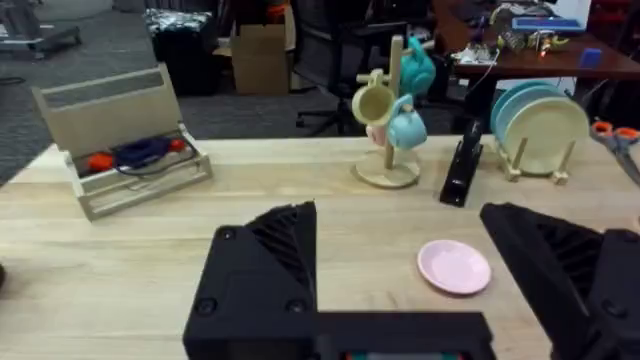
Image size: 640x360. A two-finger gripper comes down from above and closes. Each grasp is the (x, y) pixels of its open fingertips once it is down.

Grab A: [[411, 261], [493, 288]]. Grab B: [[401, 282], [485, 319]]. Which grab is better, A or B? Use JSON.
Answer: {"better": "A", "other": "slips"}

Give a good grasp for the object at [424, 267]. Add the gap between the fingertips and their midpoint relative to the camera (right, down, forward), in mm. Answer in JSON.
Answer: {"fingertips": [[413, 258], [493, 286]], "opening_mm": 90, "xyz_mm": [155, 101, 420]}

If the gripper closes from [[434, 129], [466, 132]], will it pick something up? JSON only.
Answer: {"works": false, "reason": "finger_hits_object"}

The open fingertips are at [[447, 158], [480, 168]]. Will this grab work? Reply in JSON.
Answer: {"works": true}

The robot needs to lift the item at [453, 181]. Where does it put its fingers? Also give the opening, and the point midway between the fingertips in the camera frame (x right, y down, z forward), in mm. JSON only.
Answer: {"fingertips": [[446, 157], [482, 166]], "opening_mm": 53, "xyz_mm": [228, -34, 564]}

